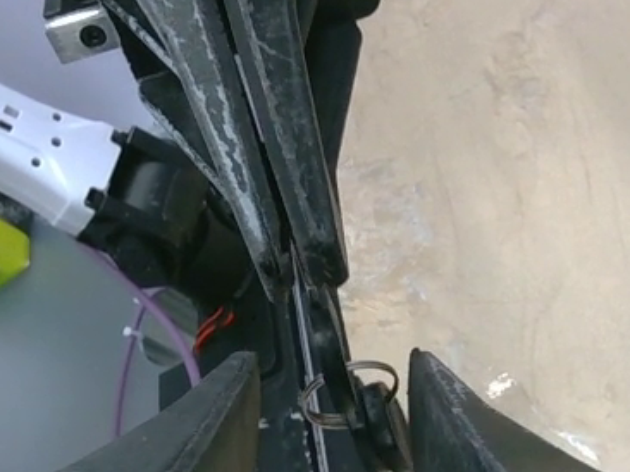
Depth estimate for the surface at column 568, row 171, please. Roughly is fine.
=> 43 centimeters
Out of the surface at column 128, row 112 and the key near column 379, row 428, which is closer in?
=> the key near column 379, row 428
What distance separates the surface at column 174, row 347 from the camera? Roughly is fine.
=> 55 centimeters
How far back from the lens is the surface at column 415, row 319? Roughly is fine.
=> 44 centimeters
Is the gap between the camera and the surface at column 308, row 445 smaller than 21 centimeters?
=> nope
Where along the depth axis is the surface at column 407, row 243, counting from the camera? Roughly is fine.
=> 47 centimeters
